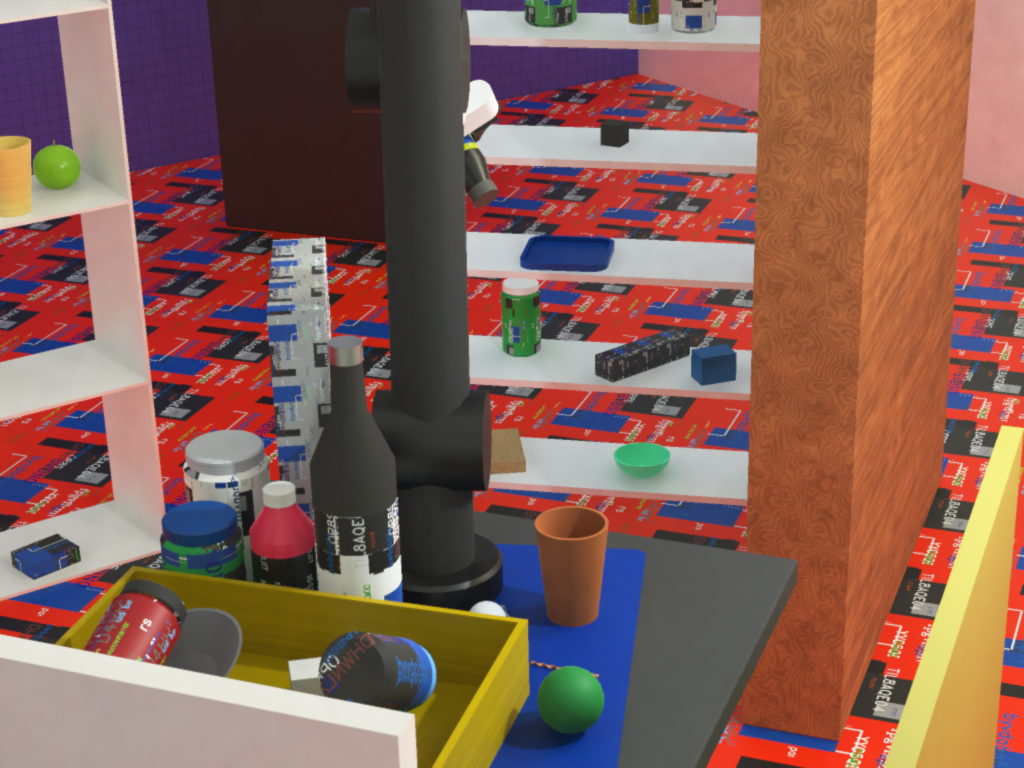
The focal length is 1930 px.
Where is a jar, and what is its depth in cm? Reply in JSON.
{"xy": [377, 671], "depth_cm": 153.8}
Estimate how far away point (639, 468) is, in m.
3.42
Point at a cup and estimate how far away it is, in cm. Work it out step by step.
Location: (572, 562)
Opposite edges: (572, 506), (572, 626)
Apparent size = 626 - 506 = 120 px
Physical size ≈ 11.2 cm
Distance = focal length · physical size / apparent size = 1930 · 11.2 / 120 = 180.1 cm
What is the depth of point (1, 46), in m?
5.00
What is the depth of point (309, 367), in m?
1.79
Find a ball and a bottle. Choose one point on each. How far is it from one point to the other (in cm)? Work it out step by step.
Ball: at (570, 699), depth ≈ 161.1 cm
Bottle: at (354, 489), depth ≈ 168.3 cm
Offset in the image plane ≈ 25.3 cm
Depth offset = 168.3 - 161.1 = 7.2 cm
Distance = √(offset in the image plane² + depth offset²) = √(25.3² + 7.2²) = 26.3 cm
